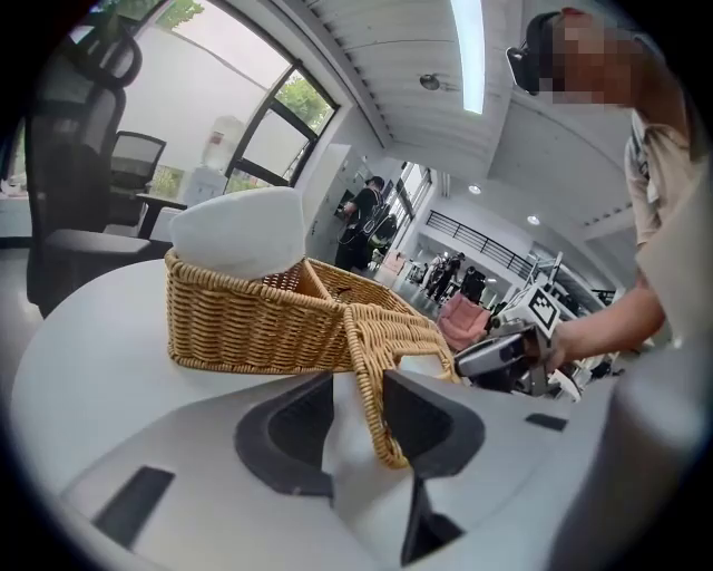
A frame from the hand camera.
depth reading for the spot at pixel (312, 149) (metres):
2.1
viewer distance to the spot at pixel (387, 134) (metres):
2.5
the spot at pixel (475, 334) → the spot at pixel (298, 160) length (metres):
3.5
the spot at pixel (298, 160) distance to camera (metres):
2.1
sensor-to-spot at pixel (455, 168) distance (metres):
2.2
